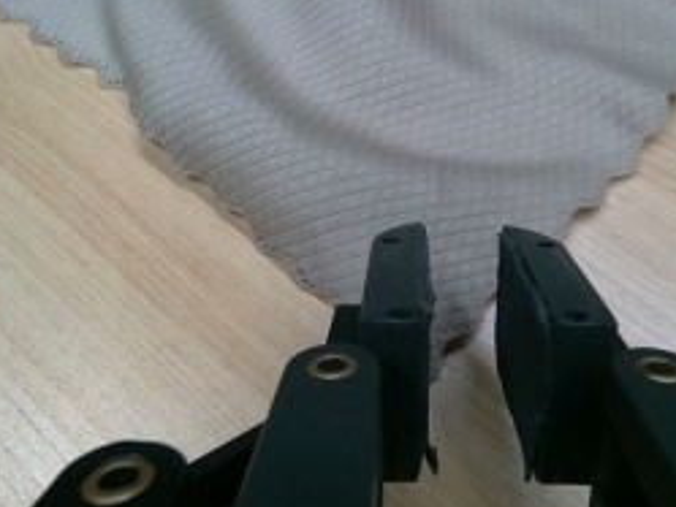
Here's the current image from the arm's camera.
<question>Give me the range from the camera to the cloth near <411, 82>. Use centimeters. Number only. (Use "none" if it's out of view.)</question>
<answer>14.9</answer>
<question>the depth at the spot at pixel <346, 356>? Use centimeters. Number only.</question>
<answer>7.1</answer>
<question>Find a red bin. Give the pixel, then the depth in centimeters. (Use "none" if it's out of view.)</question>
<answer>none</answer>
